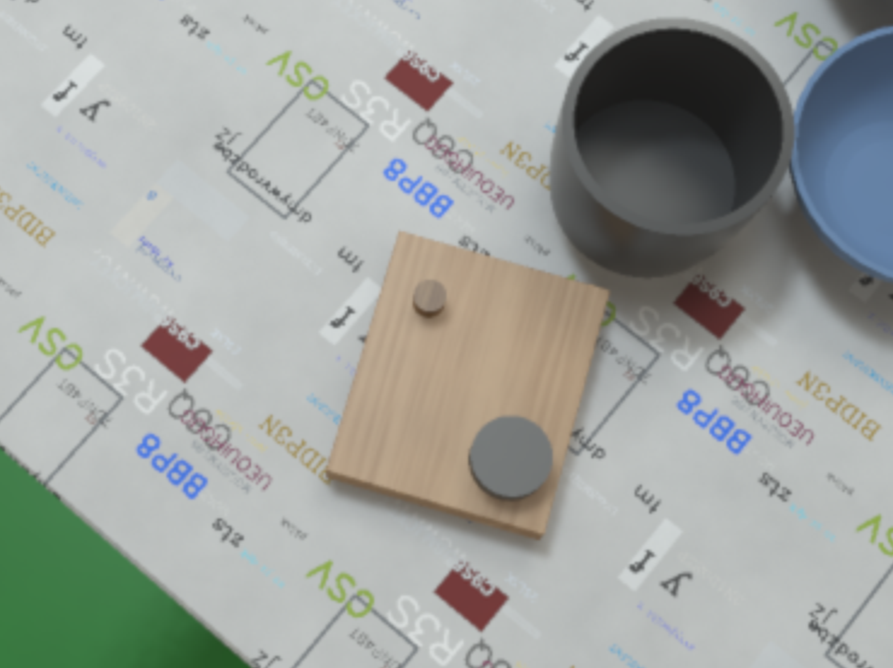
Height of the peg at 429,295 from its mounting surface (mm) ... 11mm
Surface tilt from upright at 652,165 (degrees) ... 90°
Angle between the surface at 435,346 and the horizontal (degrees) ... 0°
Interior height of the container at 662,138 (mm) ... 68mm
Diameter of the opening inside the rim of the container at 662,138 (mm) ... 89mm
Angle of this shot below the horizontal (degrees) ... 74°
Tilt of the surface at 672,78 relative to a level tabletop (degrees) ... 86°
